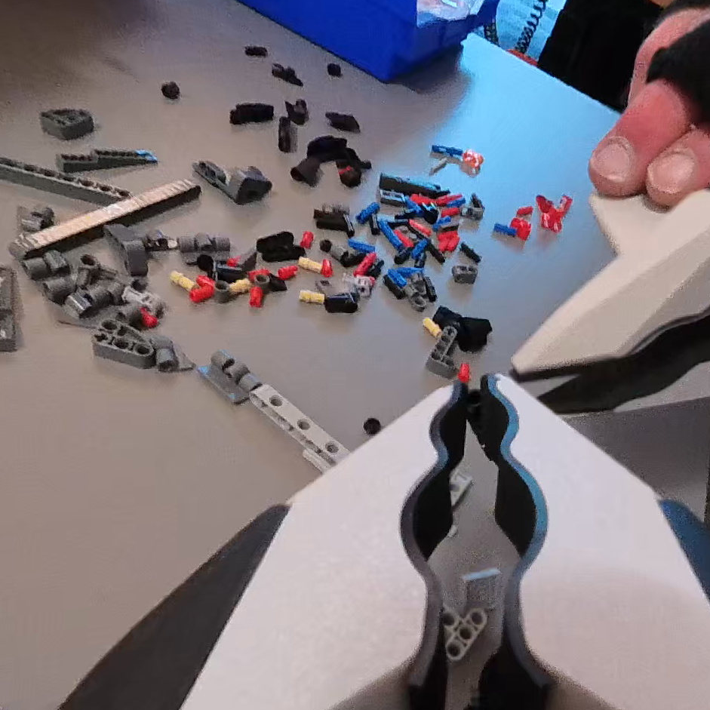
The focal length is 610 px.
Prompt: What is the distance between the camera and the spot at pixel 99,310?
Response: 0.296 m

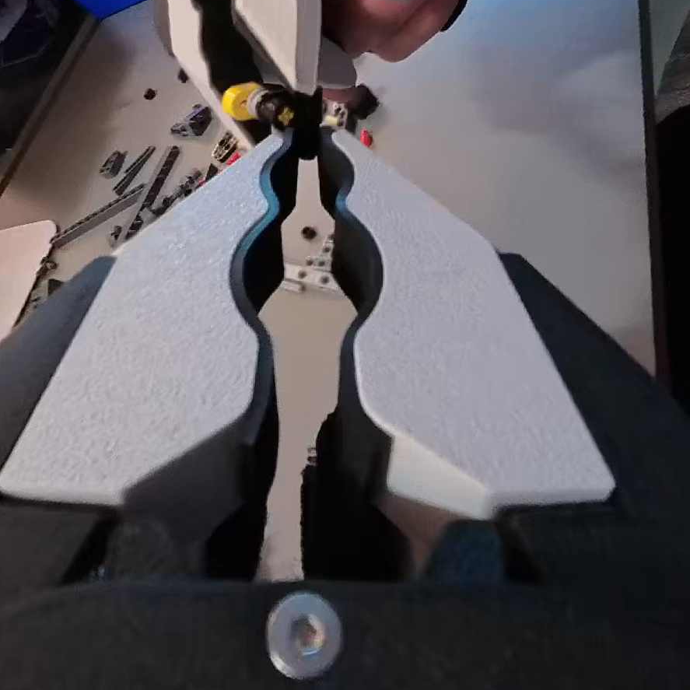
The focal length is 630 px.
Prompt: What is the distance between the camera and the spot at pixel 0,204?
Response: 0.585 m

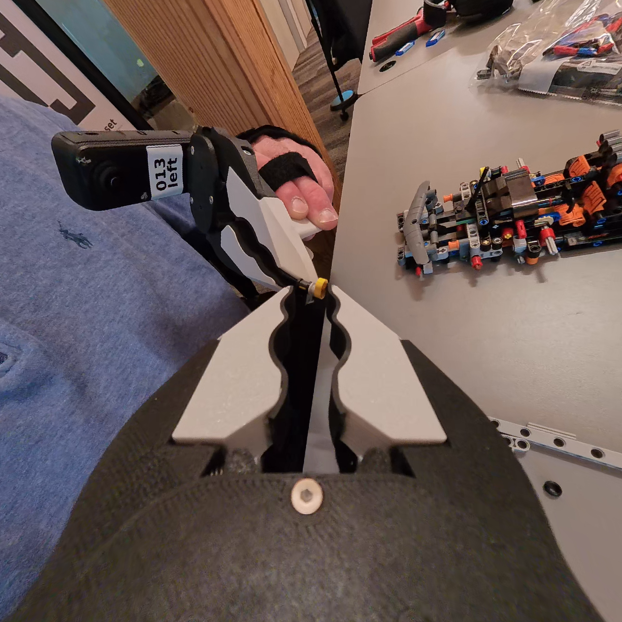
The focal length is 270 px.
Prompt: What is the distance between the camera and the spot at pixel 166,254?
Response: 0.302 m

